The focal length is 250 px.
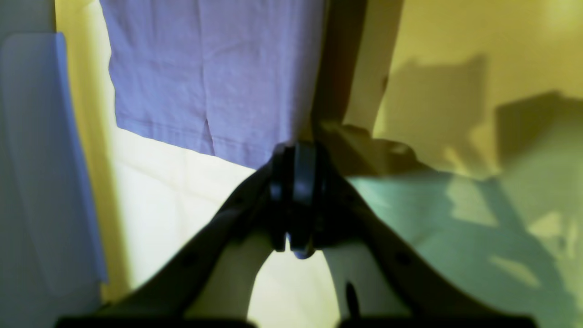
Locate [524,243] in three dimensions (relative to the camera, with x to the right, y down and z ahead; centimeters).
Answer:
(11.6, 3.9, 12.4)

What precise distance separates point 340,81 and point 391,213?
3.46 inches

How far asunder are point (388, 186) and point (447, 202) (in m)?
0.032

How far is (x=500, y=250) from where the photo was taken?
131mm

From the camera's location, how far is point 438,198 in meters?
0.138

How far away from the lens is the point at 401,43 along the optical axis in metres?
0.125

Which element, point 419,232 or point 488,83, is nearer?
point 488,83

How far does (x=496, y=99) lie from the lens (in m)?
0.111

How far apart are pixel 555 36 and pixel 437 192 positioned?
8.2cm

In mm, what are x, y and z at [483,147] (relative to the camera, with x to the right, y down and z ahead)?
(91, -9, 120)

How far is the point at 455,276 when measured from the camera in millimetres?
147

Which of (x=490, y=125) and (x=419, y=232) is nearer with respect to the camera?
(x=490, y=125)

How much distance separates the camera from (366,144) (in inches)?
5.96

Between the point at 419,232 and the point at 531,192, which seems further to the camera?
the point at 419,232

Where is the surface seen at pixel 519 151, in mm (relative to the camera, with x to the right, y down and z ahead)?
(103, -7, 113)

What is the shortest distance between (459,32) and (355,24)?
50mm

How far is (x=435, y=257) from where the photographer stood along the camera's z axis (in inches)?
5.91

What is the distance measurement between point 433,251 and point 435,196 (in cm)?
3.7

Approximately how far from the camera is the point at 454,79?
0.385 ft

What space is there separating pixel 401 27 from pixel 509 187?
0.095m

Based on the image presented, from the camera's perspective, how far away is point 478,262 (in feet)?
0.454
